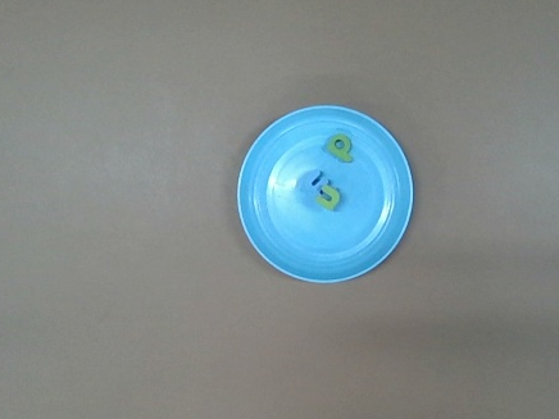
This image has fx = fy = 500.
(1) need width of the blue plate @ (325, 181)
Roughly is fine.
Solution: 20 cm
